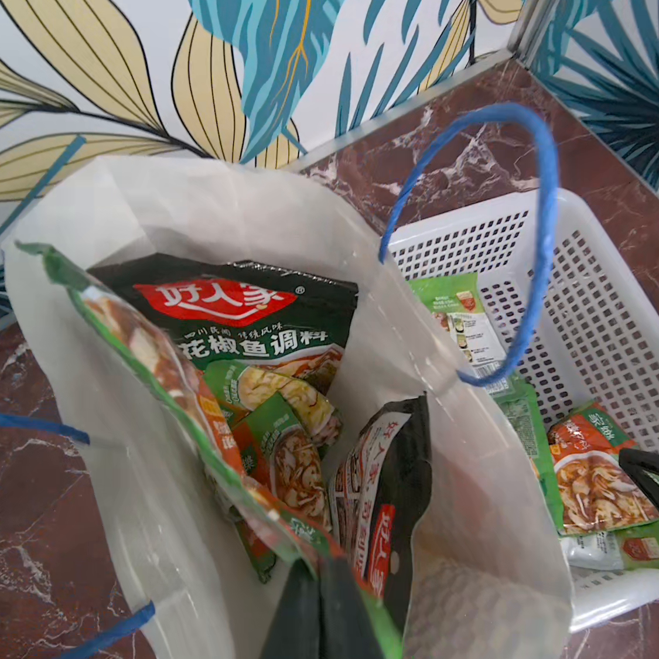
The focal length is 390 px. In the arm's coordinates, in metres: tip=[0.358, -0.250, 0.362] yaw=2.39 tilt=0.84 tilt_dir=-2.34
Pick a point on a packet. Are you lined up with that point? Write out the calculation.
Packet: pixel (383, 479)
Spot straight below the gripper: (318, 572)
Offset right in the picture: about 0.041 m
Offset up in the picture: about 0.030 m
Picture right, in the arm's axes = (cos(yaw), sin(yaw)) = (cos(2.39), sin(2.39)) = (-0.731, 0.683)
Picture up, in the arm's axes = (-sin(yaw), cos(yaw)) = (-0.683, -0.731)
Move = offset right * picture right + offset up * picture up = 0.041 * (-0.731, 0.683) + 0.030 * (-0.683, -0.731) = (-0.050, 0.006) m
Target = tip + move = (0.358, -0.250) + (-0.050, 0.006) = (0.308, -0.244) m
Length of the move = sqrt((-0.050)^2 + 0.006^2) = 0.050 m
Lined up (within 0.02 m)? 0.050 >= 0.02, so no
